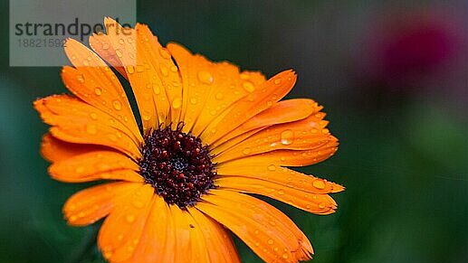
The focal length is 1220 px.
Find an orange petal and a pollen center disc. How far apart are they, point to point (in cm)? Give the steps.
Orange petal: at (278, 175), depth ≈ 24.7 cm
Pollen center disc: at (176, 166), depth ≈ 26.3 cm
Offset in the image plane ≈ 2.2 cm
Depth offset = 26.3 - 24.7 = 1.6 cm
Straight-line distance = √(offset in the image plane² + depth offset²) = √(2.2² + 1.6²) = 2.7 cm
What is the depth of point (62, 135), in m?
0.224
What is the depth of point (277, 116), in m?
0.258
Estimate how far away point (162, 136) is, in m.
0.261
